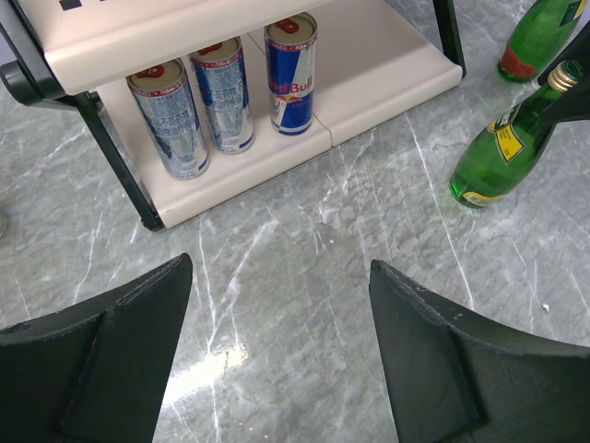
<question>how much do we shift the wrist sideways to center the fingers on the bottle near (507, 149)
A) left: 21.4 cm
B) right: 21.4 cm</question>
<answer>B)</answer>
<question>Suppose you drive the end effector forward by 40 cm. Would you still come up short of the blue can near (291, 37)?
A) Yes
B) No</question>
<answer>B)</answer>
<question>If the hand keeps moving straight where it points, how far until the fingertips are level with the bottle near (507, 149)?
A) 43.8 cm
B) 95.0 cm
C) 9.3 cm
D) 20.2 cm</question>
<answer>D)</answer>
